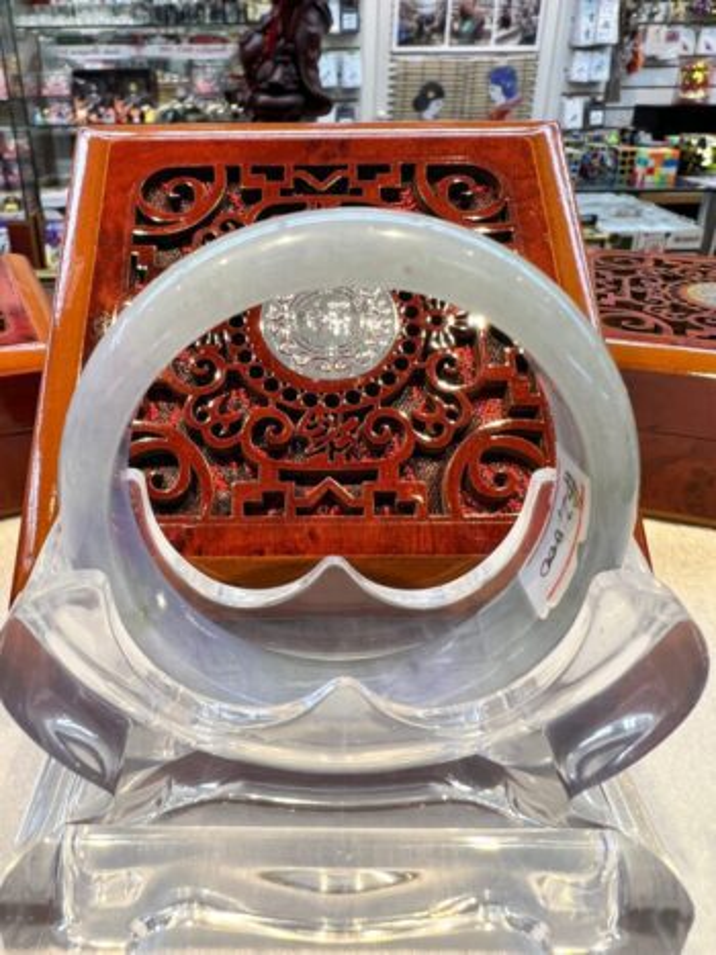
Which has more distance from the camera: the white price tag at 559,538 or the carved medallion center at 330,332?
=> The carved medallion center, by depth.
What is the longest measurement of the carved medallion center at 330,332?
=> About 1.0 in, I think.
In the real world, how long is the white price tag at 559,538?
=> My estimate is 0.9 in.
